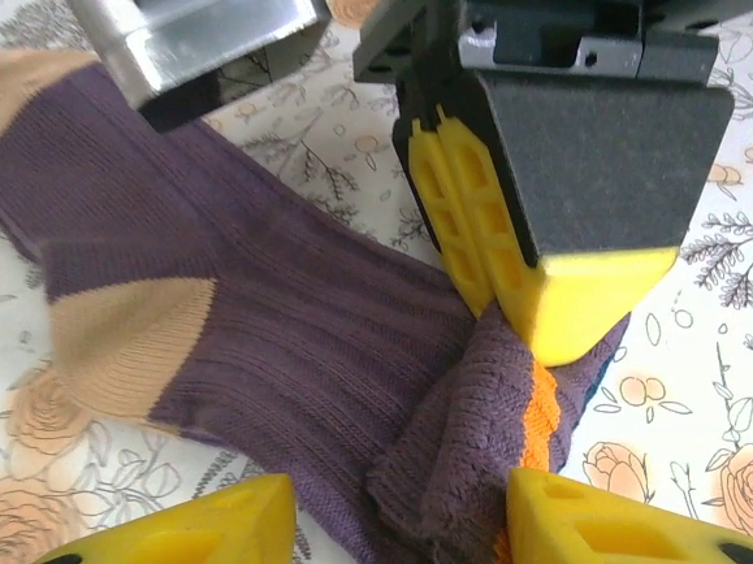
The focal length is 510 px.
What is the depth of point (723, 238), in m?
0.174
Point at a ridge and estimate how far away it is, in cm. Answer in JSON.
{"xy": [489, 442], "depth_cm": 10.2}
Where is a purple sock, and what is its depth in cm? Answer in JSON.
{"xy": [267, 337], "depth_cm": 14.5}
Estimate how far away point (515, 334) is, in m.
0.120
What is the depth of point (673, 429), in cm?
14.1
